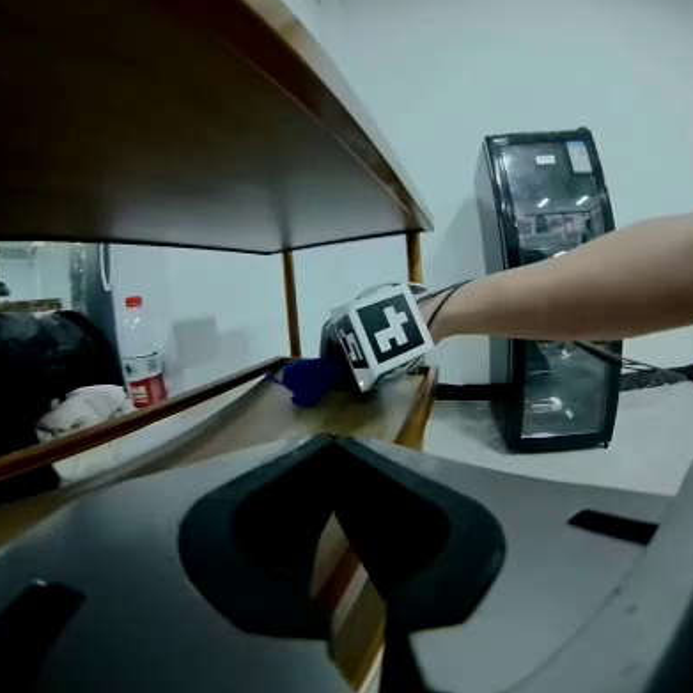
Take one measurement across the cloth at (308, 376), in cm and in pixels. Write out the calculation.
Real size ≈ 6.0 cm
Edges: (295, 362), (327, 395)
Size in the image = √((327 − 295)² + (395 − 362)²) = 46 px
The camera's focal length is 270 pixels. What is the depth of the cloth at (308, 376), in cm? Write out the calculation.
Distance = focal length × real size ÷ size in the image = 270 × 6.0 ÷ 46 = 35.2 cm
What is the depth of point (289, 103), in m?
0.079
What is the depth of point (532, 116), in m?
0.924
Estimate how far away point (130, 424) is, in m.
0.256
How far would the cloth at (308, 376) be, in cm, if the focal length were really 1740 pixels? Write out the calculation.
Distance = focal length × real size ÷ size in the image = 1740 × 6.0 ÷ 46 = 227.0 cm
